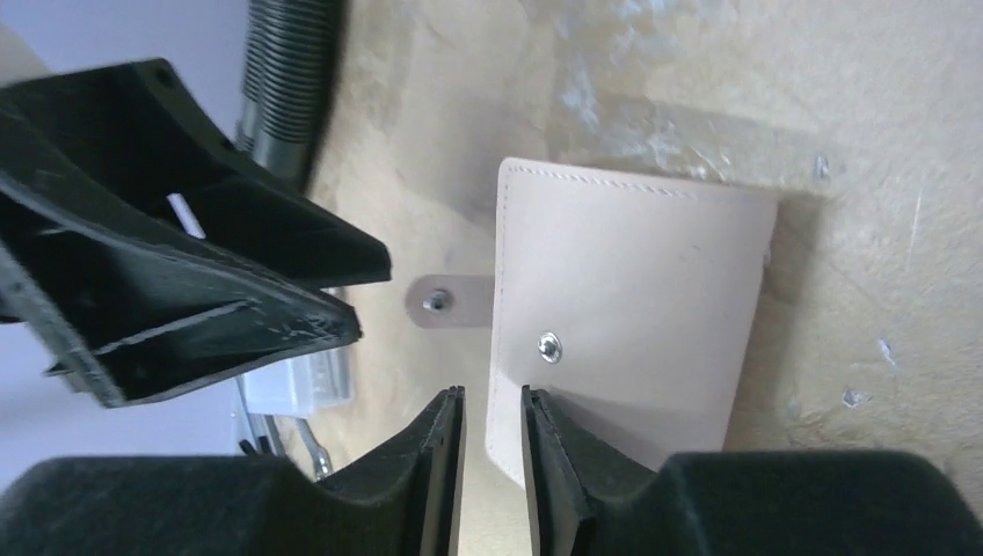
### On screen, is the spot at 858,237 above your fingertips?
Yes.

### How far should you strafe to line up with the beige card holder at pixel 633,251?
Should be 3.5 centimeters right.

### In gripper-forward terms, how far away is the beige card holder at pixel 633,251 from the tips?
Still 0.8 centimeters.

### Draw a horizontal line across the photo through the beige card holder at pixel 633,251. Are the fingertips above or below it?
In the photo, the fingertips are below the beige card holder at pixel 633,251.

